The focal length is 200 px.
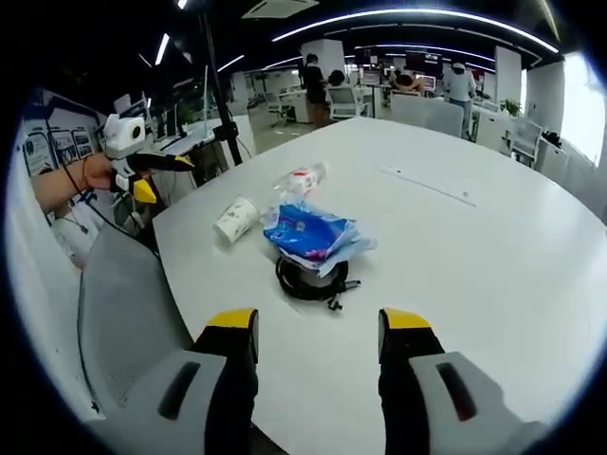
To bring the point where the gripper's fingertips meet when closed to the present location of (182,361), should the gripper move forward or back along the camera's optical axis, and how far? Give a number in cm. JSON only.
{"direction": "back", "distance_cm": 7.8}

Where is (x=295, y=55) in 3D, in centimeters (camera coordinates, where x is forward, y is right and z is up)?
(418.9, -50.6, 469.6)

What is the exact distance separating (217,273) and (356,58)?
12.862 ft

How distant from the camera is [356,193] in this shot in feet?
1.476

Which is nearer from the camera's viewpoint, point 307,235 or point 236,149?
point 307,235

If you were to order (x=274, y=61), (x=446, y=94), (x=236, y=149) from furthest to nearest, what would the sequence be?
(x=274, y=61) > (x=446, y=94) > (x=236, y=149)

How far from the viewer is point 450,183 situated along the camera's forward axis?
0.439 m

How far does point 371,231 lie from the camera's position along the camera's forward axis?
1.156 feet

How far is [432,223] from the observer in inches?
13.55

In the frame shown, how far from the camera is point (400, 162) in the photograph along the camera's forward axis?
1.804 ft

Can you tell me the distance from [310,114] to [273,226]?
3948 millimetres

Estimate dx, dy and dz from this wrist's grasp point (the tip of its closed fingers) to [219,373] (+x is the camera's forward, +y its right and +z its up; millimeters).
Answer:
(-79, -44, 2)

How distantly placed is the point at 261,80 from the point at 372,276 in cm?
589.9

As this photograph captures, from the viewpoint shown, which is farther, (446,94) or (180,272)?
(446,94)

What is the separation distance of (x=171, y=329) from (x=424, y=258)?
17.70 inches

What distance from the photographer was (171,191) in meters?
1.509

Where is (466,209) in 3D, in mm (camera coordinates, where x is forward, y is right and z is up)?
(356, 346, 26)

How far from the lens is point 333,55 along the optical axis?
3890 mm

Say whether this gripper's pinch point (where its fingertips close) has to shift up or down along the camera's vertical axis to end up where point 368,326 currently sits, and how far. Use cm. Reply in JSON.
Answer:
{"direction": "down", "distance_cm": 7.9}

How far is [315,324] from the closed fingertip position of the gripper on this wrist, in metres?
0.136

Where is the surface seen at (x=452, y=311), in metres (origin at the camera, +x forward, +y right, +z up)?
(0.209, 0.196, -0.126)

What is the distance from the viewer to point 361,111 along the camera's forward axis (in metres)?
2.644

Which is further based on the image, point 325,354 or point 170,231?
point 170,231

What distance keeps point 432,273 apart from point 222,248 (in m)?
0.383

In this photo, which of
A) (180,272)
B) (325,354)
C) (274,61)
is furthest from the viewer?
(274,61)

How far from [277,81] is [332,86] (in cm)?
323.6

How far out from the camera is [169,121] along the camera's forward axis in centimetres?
107.7
